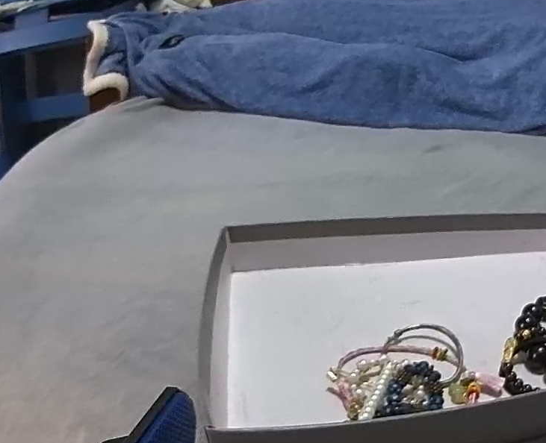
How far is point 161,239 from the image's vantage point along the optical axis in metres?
0.401

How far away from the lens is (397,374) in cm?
20.8

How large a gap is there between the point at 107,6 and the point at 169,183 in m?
1.043

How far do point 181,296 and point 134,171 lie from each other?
13.14 inches

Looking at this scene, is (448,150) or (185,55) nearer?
(448,150)

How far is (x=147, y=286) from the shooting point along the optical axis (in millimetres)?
327

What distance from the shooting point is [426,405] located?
19.5 cm

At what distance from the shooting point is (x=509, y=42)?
0.969 metres

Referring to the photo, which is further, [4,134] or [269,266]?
[4,134]

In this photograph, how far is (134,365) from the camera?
247 mm

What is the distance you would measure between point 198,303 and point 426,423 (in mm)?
187

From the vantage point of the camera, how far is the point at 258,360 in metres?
0.243

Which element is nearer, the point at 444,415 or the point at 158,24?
the point at 444,415

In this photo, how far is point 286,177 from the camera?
0.567 meters

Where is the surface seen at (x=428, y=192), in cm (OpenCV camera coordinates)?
(17.7, -3.5, 50.6)

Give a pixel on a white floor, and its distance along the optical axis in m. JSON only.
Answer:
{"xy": [319, 315], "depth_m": 0.279}

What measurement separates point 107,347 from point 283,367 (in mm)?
111

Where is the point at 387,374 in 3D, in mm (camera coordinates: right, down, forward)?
(55, 75, 213)
